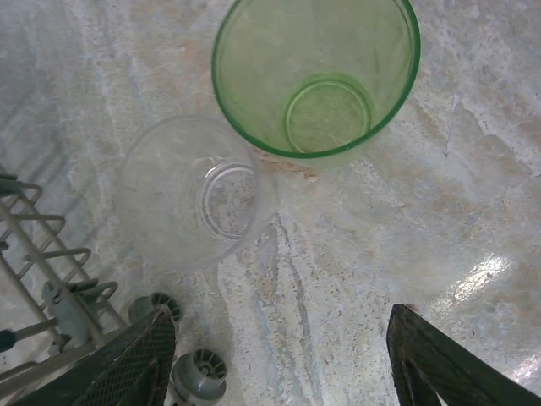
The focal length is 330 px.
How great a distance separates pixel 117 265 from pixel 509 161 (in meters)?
0.272

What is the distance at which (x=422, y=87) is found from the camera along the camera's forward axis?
20.6 centimetres

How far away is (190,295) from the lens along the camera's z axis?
0.233 metres

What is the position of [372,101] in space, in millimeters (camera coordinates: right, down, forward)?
(63, -64, 209)

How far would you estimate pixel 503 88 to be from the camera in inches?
7.69

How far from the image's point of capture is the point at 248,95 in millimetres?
171

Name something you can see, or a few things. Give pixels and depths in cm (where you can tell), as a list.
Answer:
- light green cup [317, 76]: 22.1 cm
- clear cup [194, 194]

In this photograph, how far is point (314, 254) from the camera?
0.215 m

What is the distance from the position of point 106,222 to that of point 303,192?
15.4 centimetres

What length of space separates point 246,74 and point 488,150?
0.487ft

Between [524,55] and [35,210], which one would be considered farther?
[35,210]

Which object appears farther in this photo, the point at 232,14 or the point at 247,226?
the point at 247,226

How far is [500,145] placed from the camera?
194 millimetres

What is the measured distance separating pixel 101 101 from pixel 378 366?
278 mm

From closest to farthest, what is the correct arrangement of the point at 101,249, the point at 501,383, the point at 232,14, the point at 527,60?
the point at 501,383, the point at 232,14, the point at 527,60, the point at 101,249

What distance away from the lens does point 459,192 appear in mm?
197

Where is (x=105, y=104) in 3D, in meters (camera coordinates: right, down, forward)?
(-0.134, -0.078, 0.260)

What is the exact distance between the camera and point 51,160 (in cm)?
26.9
